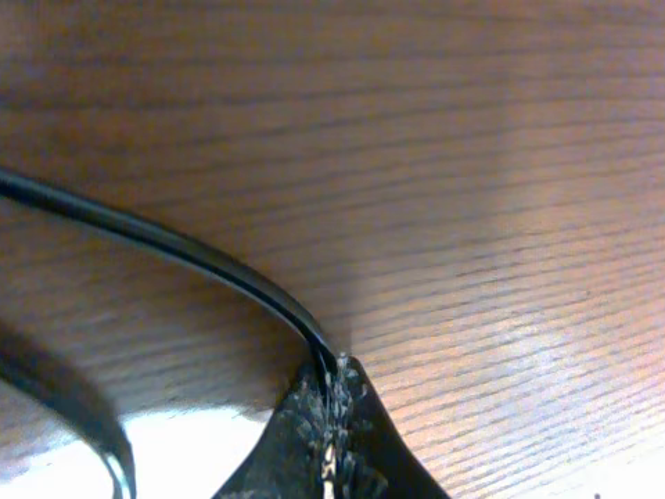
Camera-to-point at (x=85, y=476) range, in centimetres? 8.3cm
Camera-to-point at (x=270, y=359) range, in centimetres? 9.1cm
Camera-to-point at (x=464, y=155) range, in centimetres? 9.4cm
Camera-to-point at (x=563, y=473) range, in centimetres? 15.7cm
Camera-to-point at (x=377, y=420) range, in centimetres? 7.3cm
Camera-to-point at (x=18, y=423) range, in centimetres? 7.4cm
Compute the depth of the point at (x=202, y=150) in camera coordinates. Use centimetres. 7.2cm
